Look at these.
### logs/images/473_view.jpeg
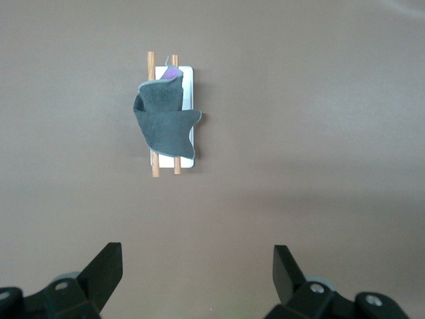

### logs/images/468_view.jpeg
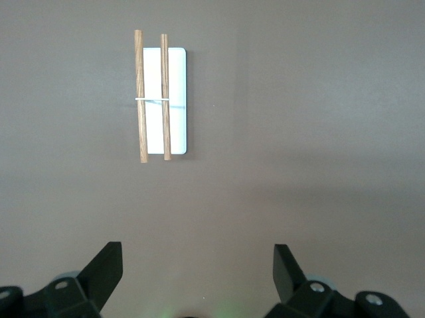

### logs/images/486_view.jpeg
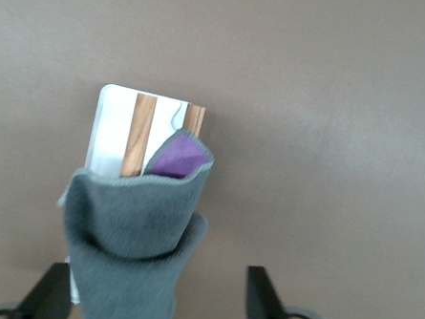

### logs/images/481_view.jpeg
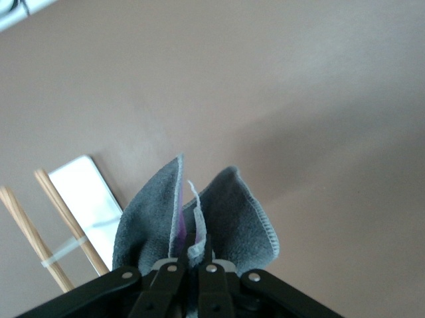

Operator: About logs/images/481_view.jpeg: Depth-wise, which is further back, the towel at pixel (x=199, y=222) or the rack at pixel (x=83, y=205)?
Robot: the rack
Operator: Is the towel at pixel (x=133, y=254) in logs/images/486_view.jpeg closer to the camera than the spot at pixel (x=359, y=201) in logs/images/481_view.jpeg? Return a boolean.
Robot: true
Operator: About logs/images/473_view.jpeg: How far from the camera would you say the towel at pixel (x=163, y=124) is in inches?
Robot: 19.2 inches
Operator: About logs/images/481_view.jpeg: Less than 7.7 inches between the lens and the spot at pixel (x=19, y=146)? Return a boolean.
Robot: false
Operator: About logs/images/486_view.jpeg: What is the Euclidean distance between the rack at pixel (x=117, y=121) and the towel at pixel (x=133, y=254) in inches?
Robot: 6.2 inches
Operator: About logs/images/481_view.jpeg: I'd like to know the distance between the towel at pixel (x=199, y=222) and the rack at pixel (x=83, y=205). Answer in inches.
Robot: 15.6 inches
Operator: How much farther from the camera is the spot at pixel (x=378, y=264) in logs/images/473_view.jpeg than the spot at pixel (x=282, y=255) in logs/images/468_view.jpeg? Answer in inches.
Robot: 20.8 inches
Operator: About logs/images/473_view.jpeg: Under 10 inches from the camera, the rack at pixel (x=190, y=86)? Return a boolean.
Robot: false
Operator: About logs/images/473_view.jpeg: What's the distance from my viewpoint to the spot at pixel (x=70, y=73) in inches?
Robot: 24.4 inches
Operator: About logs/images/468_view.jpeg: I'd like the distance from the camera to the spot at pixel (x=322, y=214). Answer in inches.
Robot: 24.7 inches
